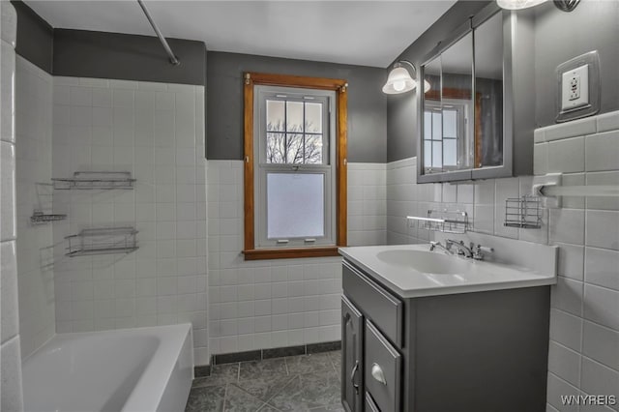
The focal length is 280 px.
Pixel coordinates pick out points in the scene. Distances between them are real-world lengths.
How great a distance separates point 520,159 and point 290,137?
1.59 metres

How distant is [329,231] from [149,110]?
1.59 m

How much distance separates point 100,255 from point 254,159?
124 cm

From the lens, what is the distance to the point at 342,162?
7.62 feet

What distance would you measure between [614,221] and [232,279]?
81.0 inches

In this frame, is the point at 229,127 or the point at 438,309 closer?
the point at 438,309

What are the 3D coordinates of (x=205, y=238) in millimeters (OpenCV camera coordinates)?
(-745, 232, 2023)

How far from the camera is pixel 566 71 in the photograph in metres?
1.03

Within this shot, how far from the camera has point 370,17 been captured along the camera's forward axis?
174 centimetres

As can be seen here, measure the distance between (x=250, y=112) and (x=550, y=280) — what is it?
2.00 m

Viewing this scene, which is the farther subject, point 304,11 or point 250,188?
point 250,188

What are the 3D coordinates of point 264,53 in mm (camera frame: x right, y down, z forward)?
(-344, -1164, 2158)

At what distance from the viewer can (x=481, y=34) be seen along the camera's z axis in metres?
1.32

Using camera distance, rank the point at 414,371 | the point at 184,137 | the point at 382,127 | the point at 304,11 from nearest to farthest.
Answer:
the point at 414,371
the point at 304,11
the point at 184,137
the point at 382,127

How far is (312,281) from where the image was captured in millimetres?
2291

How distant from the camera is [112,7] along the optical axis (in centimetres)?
164

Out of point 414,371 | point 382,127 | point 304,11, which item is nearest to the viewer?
point 414,371

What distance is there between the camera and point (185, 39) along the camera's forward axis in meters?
1.96

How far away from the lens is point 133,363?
176 centimetres

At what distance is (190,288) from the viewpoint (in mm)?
2004

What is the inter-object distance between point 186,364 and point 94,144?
5.06ft

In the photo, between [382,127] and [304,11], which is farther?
[382,127]

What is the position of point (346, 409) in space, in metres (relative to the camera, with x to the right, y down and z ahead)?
(0.21, 1.12, 1.56)
